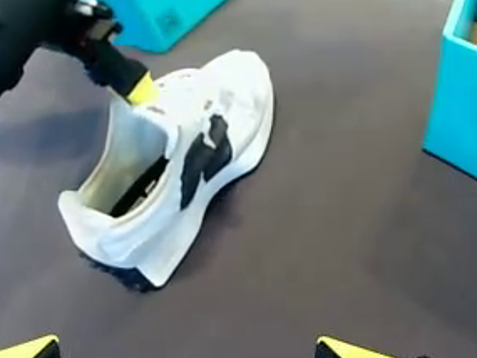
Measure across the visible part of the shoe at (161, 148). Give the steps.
True span ≈ 12.9 cm
Edges: (111, 109), (217, 192)
Apparent span = sqrt((217 - 111)^2 + (192 - 109)^2) = 135 px
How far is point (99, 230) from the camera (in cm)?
27.4
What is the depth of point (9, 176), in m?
0.528
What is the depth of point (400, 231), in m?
0.276
